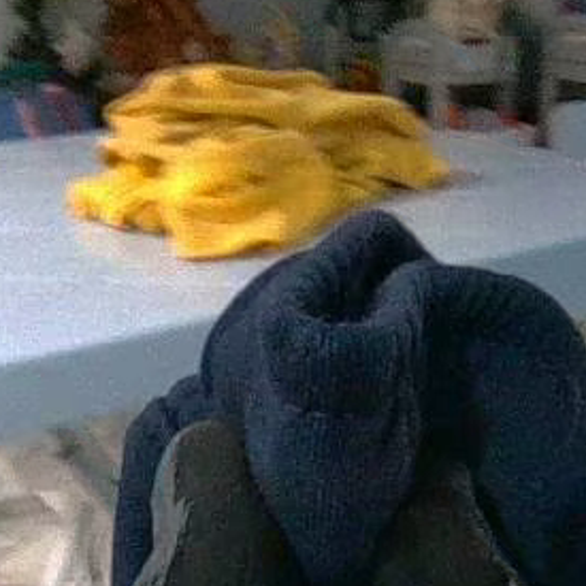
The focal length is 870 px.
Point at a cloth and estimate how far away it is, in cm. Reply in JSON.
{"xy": [233, 160], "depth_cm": 54.5}
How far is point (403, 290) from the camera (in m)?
0.082
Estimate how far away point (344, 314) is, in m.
0.081
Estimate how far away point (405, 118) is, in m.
0.662
